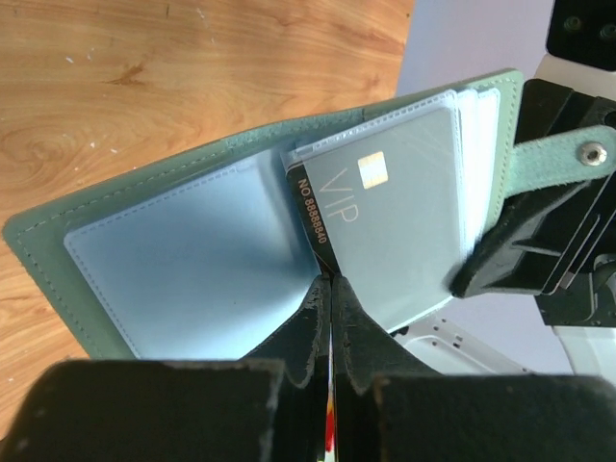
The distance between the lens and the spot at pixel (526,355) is 0.74 metres.
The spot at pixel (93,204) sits 0.11 metres from the camera.
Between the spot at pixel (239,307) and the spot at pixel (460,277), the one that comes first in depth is the spot at pixel (239,307).
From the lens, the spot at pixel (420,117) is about 0.12 metres away.
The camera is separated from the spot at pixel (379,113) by 0.12 metres.
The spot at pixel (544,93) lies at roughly 0.20 metres from the camera.
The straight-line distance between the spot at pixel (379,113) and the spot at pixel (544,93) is 0.13 metres.
